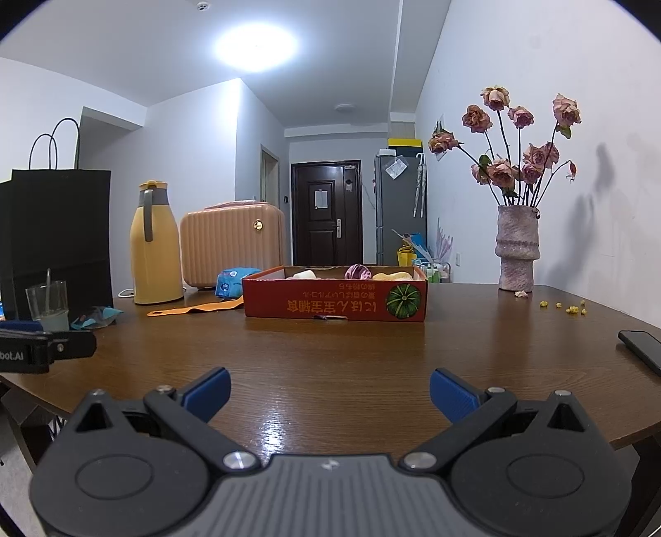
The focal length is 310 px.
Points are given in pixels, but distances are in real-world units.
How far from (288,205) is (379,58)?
2881 millimetres

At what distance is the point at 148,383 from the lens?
0.912 feet

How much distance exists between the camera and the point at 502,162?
1.887 ft

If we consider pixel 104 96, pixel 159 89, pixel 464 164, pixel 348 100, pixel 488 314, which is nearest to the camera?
pixel 488 314

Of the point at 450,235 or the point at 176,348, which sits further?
the point at 450,235

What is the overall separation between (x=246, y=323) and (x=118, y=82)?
3.437 m

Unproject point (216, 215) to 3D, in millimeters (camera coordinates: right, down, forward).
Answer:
(-321, -229, 789)

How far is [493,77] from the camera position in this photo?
1.004 m

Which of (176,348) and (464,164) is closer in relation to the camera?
(176,348)

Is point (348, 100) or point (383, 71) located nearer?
point (383, 71)

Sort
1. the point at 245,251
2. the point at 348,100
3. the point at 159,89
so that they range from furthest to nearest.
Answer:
1. the point at 348,100
2. the point at 159,89
3. the point at 245,251

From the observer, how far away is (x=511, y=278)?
0.733 metres

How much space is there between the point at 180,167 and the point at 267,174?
1447mm

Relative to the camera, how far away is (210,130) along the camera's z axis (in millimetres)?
2728

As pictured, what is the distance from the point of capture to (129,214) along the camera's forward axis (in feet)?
9.769

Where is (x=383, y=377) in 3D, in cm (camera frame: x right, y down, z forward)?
(5.3, 8.1, 30.6)

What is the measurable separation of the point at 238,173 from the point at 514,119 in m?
2.875

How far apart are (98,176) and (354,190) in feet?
15.184

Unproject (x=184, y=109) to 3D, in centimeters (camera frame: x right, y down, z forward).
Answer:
(-166.6, -213.8, 270.3)

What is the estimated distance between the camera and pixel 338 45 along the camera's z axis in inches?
83.24

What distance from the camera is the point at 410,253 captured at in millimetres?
2875

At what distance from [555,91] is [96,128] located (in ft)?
15.555

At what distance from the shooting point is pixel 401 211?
123.95 inches
